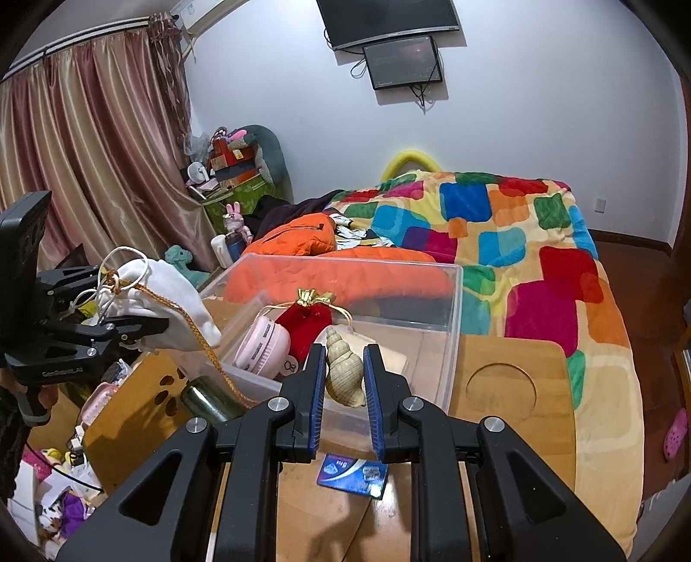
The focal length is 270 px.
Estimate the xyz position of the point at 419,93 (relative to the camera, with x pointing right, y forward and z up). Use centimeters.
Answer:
(44.4, 116.2, 108.5)

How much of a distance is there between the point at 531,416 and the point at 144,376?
17.76 inches

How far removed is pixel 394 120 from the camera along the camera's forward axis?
1.339m

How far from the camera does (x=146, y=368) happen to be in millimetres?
296

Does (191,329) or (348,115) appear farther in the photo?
(348,115)

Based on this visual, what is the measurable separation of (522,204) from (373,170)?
4.018ft

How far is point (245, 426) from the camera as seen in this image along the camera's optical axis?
0.063 meters

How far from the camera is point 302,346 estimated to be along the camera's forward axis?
0.246m

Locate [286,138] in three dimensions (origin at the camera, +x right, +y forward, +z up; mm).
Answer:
(-384, 1642, 1046)

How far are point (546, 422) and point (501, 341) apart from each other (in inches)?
3.99

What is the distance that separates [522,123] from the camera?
3.349ft

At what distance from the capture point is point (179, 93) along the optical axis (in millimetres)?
1413

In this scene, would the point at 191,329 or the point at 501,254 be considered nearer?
the point at 191,329

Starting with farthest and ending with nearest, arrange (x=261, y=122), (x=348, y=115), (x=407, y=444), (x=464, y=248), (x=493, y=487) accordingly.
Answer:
(x=261, y=122), (x=348, y=115), (x=464, y=248), (x=407, y=444), (x=493, y=487)

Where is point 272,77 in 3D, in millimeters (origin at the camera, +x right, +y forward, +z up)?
(-461, 1352, 1421)

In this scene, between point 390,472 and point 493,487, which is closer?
point 493,487

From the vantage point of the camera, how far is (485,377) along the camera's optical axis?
8.25 inches

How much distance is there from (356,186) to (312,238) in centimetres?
141.3

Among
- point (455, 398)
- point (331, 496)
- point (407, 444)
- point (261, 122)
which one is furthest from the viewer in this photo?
point (261, 122)

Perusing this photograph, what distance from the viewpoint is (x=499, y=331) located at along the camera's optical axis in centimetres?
41.2

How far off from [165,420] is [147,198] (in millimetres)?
1866

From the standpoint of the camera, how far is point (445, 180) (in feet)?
2.432

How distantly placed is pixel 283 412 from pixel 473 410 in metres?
0.186
